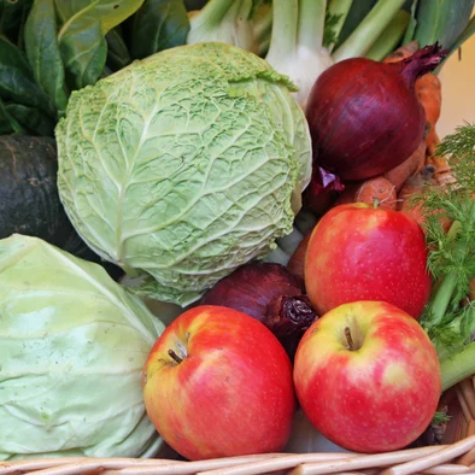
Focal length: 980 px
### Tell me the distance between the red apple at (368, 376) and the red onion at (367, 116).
18.3 cm.

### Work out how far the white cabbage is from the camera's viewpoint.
49.8 cm.

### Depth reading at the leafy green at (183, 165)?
50.5 cm.

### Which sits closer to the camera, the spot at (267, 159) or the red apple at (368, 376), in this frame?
The red apple at (368, 376).

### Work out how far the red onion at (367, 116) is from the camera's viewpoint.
55.7 cm.

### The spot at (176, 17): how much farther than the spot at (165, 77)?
9.9 cm.

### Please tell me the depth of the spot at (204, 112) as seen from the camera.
51.1 cm.

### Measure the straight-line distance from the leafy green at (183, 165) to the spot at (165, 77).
5.4 cm.

